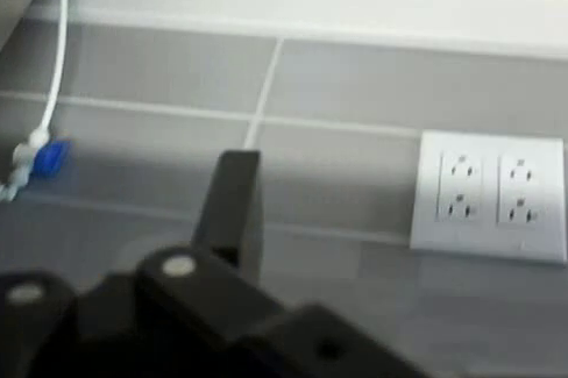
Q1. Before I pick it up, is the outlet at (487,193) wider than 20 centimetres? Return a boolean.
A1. false

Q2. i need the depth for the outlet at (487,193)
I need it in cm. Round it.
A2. 74 centimetres

